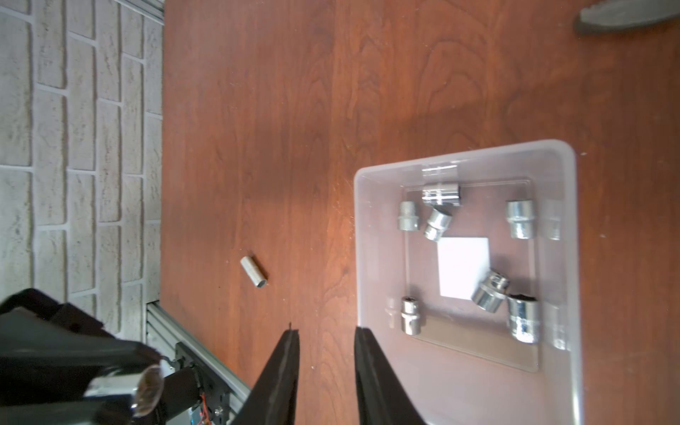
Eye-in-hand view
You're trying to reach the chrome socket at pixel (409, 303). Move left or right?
Right.
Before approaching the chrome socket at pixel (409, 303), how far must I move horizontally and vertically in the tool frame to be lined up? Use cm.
6.7cm right and 6.8cm down.
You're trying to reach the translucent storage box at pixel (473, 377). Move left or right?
Right.
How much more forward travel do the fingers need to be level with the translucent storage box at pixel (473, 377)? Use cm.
4.9cm.
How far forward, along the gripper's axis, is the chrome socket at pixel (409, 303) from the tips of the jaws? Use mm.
84mm.
